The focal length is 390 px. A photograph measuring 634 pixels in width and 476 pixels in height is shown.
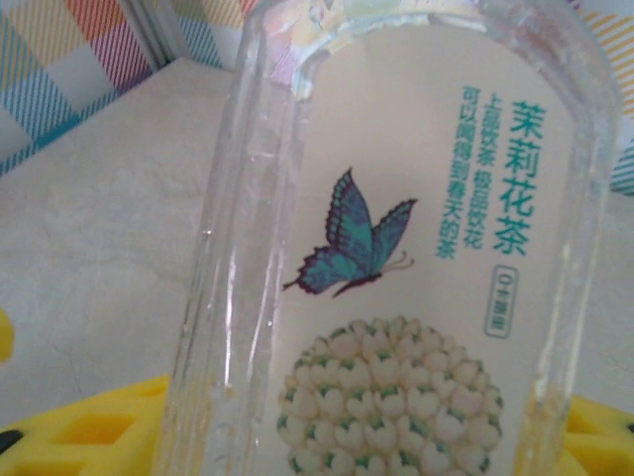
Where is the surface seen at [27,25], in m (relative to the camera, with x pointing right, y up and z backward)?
(-0.438, 0.329, -0.594)

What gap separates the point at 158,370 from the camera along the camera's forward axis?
0.365 meters

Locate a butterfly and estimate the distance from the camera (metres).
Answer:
(349, 243), 0.061 metres

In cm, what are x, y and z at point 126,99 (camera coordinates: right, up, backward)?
(-32.6, 24.5, -67.7)

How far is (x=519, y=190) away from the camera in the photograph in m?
0.062

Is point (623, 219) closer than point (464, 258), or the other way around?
point (464, 258)

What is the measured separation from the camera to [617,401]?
0.972 ft

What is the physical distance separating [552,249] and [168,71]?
2.580 feet

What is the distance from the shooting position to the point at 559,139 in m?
0.063

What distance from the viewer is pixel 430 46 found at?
0.208 feet

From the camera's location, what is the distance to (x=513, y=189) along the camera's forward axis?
61 mm

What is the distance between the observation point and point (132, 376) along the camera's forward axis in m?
0.365

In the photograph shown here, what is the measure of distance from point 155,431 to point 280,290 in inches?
1.22

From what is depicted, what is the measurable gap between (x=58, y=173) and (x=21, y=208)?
0.073 metres

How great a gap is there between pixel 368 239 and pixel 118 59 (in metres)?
0.832

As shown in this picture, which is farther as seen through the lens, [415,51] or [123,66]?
[123,66]

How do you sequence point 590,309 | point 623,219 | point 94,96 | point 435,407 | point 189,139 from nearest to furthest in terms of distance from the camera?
point 435,407
point 590,309
point 623,219
point 189,139
point 94,96

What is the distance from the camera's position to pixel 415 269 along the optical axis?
60 mm
